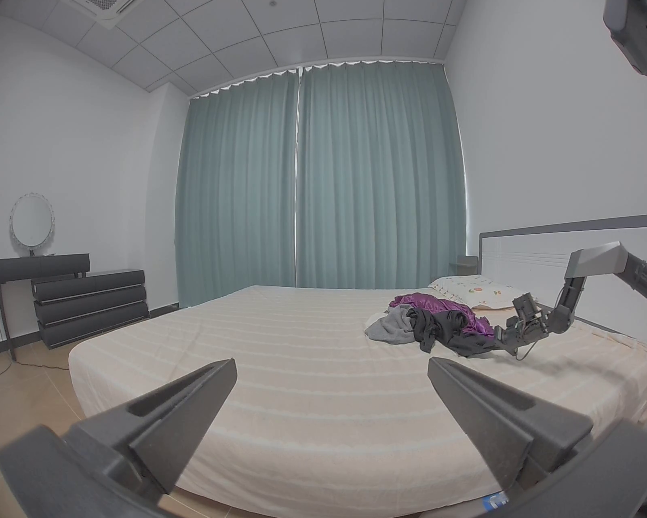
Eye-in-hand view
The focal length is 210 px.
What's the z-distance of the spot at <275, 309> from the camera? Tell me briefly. Estimated at 1.10 m.
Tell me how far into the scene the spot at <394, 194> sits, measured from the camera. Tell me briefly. About 1.87 m from the camera.
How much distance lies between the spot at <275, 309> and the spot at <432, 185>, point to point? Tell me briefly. About 1.79 m apart.
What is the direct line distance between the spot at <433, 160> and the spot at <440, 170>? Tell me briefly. Around 0.11 m.
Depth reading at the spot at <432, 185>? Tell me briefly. About 1.81 m from the camera.
